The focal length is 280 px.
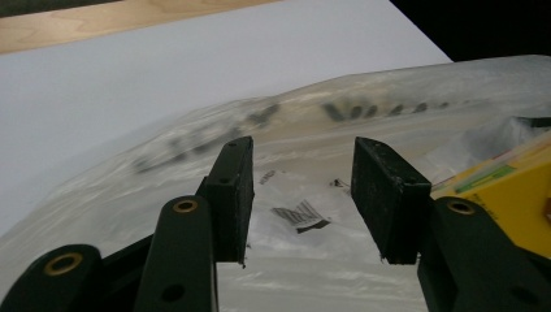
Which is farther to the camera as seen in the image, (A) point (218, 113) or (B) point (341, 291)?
(A) point (218, 113)

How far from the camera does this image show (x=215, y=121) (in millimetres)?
199

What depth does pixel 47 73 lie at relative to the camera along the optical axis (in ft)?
0.59

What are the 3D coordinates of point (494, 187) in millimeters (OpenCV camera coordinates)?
(105, 15, 132)

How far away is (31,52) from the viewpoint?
183 millimetres

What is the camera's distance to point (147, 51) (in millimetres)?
211

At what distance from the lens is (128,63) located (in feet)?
0.66

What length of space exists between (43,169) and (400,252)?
18.0 centimetres

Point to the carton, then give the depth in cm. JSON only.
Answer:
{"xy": [513, 195], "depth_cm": 12.7}

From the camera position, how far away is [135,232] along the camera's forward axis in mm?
150

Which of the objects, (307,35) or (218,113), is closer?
(218,113)

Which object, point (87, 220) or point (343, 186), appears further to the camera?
point (343, 186)

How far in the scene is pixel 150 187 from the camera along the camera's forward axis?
0.542 ft

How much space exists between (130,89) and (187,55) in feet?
0.18

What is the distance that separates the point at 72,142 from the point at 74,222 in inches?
1.93

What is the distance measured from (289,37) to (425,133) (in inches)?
6.03

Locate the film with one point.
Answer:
(306,213)

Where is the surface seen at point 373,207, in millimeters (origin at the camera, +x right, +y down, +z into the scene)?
(31, 16, 86)

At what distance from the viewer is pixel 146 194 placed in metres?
0.16
